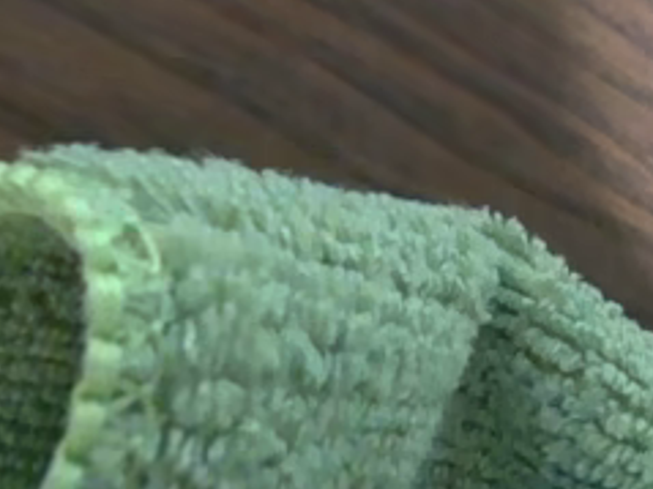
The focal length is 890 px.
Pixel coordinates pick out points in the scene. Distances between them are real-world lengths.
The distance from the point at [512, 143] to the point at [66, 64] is 5.2 centimeters.
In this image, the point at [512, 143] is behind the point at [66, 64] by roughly 2.5 centimeters.
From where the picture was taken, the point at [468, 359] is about 8.9 centimeters away.
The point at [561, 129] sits 10.9 centimeters from the camera.
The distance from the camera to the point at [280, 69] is 9.0 centimeters.
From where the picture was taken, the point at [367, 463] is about 7.4 centimeters away.
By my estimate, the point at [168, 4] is 8.4 centimeters from the camera.
